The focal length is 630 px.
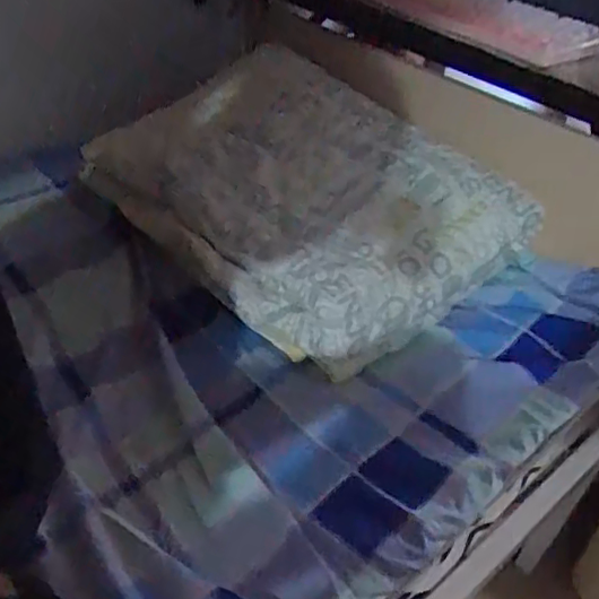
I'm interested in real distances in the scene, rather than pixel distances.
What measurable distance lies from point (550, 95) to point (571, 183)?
0.12m

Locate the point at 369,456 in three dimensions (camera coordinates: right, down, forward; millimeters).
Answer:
(69, 155, 621)

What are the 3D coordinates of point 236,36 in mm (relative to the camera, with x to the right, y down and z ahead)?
(-82, -342, 817)

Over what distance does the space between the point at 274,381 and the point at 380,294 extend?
0.15m

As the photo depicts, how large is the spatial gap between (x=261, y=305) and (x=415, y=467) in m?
0.23

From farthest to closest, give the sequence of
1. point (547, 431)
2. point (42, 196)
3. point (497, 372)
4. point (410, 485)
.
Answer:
1. point (42, 196)
2. point (497, 372)
3. point (547, 431)
4. point (410, 485)

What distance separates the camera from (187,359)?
26.69 inches

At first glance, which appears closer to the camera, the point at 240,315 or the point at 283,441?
the point at 283,441

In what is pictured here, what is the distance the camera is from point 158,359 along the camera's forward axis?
673 millimetres

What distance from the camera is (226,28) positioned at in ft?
2.71

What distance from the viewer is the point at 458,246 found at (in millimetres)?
741

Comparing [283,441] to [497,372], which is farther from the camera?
[497,372]

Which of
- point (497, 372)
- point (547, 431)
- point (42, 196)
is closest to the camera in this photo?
point (547, 431)

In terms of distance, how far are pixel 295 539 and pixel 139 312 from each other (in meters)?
0.31

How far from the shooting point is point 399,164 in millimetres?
787

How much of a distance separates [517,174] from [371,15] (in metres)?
0.28

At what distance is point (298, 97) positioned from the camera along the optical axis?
805 millimetres

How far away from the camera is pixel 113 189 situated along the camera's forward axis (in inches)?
33.11

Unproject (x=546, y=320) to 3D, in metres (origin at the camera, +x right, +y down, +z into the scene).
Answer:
(0.313, 0.027, 0.796)

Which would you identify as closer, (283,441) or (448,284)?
(283,441)

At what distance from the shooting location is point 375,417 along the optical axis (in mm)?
662

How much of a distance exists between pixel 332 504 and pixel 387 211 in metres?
0.33

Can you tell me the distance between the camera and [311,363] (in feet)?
2.27
